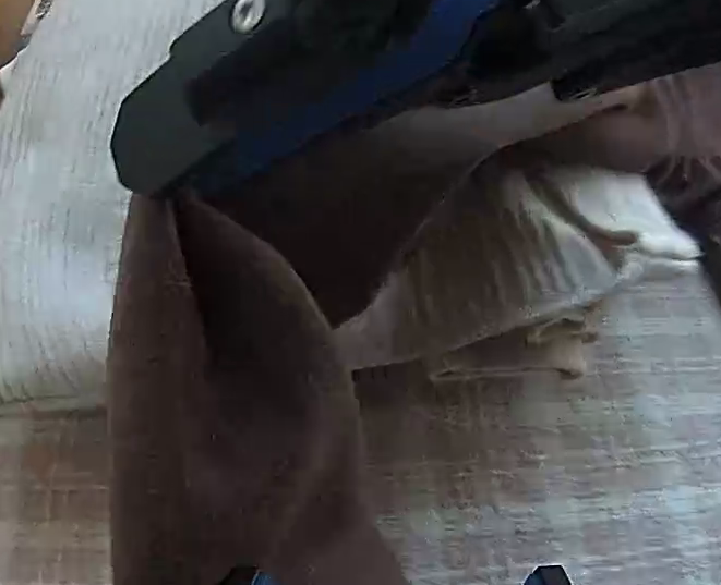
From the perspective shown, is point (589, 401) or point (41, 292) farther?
point (589, 401)

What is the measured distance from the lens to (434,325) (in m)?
0.20

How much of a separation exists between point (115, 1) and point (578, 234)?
0.19 meters

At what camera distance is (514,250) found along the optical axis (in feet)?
0.64

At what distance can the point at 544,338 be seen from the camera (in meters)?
0.20

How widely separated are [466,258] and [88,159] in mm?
121

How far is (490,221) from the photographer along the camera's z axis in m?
0.20

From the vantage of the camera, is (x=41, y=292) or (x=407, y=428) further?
(x=407, y=428)

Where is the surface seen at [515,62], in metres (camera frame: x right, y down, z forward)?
(0.023, -0.036, 0.097)

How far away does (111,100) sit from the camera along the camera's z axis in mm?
208

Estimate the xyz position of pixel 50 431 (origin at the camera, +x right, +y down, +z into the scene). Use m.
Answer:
(-0.111, 0.046, 0.217)

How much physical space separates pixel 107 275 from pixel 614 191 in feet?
0.52

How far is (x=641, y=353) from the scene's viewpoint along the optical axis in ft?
0.83

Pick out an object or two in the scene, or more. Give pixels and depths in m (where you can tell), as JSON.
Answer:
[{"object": "folded pale garment", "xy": [520, 290], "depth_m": 0.192}, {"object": "cloth", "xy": [237, 431]}]

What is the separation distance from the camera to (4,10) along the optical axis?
323mm

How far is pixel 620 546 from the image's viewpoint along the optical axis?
0.20m

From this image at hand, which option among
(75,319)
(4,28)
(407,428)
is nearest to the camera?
(75,319)

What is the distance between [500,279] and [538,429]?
0.07 m
